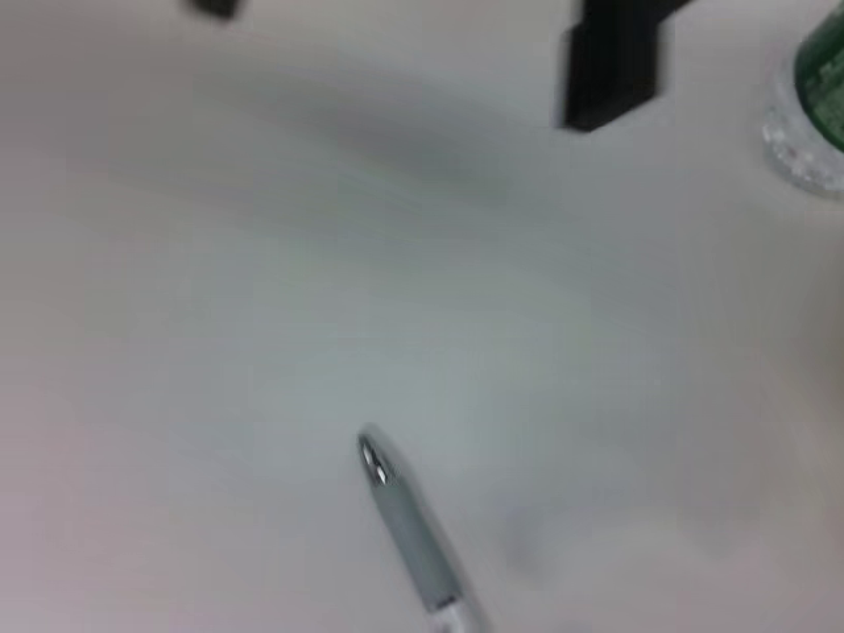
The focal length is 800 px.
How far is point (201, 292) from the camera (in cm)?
25.2
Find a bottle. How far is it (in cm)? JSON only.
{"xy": [805, 115], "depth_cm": 27.5}
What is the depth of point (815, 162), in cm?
28.5
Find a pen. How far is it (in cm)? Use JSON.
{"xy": [438, 587], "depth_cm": 23.3}
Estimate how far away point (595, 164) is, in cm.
28.9
